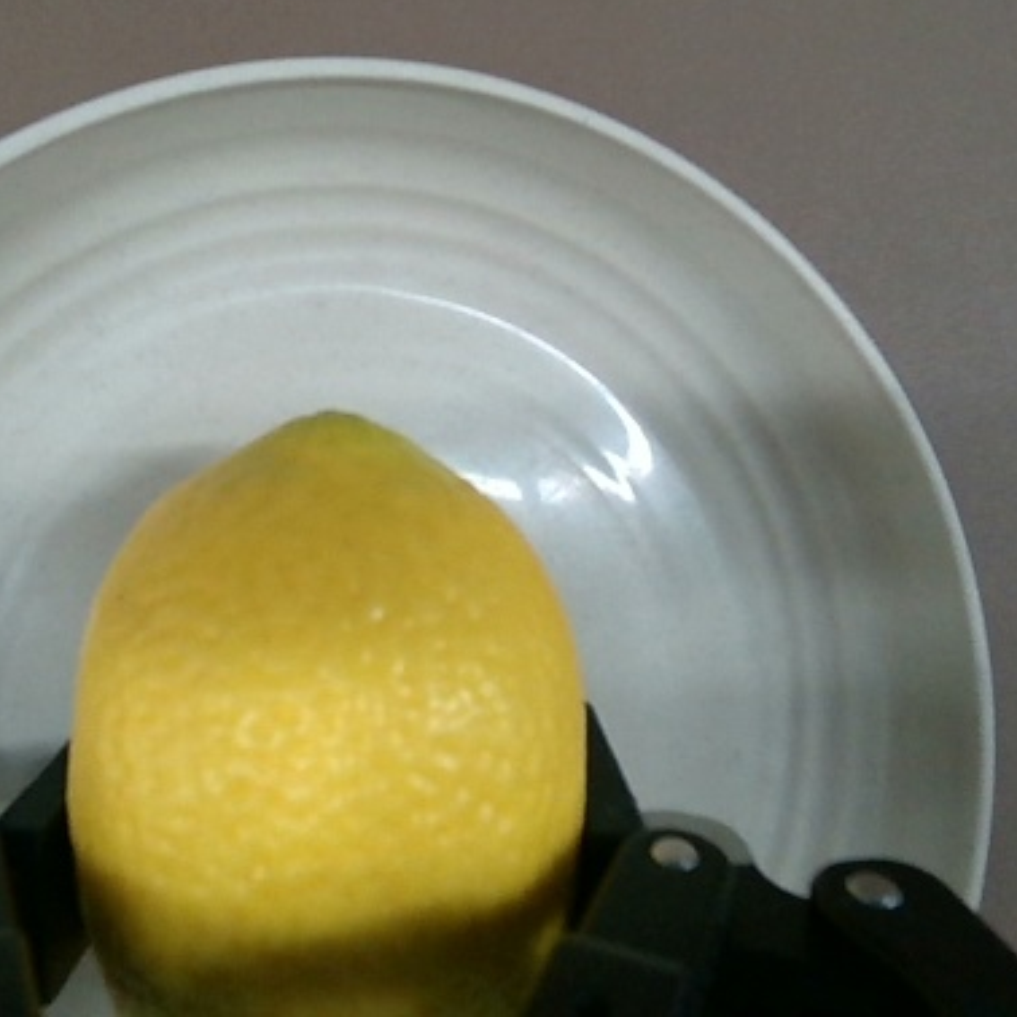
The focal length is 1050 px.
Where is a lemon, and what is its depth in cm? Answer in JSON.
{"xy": [329, 741], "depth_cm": 10.5}
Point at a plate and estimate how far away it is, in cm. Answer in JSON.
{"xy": [208, 256], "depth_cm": 15.8}
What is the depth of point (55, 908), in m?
0.12
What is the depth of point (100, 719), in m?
0.11
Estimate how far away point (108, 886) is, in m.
0.11
